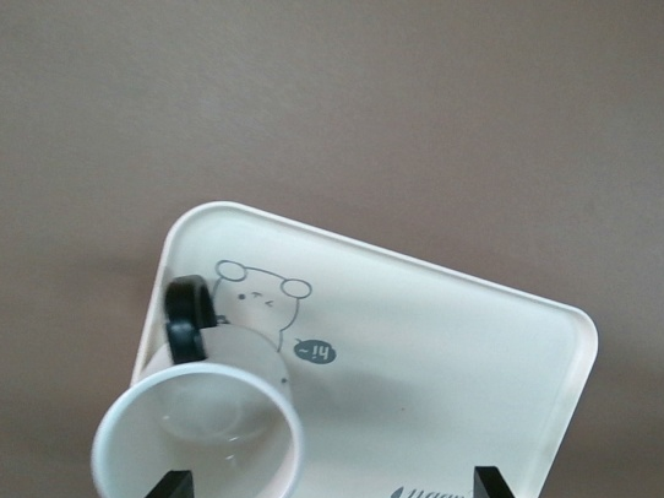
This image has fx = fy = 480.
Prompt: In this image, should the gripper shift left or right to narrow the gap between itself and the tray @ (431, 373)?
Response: right

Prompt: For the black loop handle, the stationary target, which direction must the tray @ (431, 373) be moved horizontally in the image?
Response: left

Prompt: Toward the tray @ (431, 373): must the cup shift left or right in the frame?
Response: right

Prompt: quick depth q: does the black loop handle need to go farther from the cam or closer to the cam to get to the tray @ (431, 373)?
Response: farther

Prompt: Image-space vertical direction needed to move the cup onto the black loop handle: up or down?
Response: up

